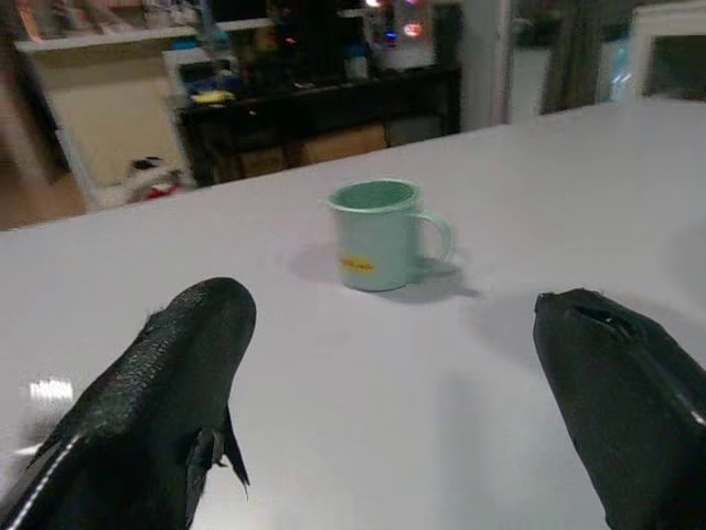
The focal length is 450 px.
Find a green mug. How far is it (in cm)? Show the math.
Pixel: (378, 214)
Endpoints: (338, 241), (449, 225)
Span in the image = sqrt((449 - 338)^2 + (241 - 225)^2) = 112 px
True span ≈ 8.9 cm
Depth = focal length * true span / span in the image = 450 * 8.9 / 112 = 35.8 cm
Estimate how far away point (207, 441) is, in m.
0.074
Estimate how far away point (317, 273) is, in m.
0.412
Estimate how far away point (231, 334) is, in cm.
8.5
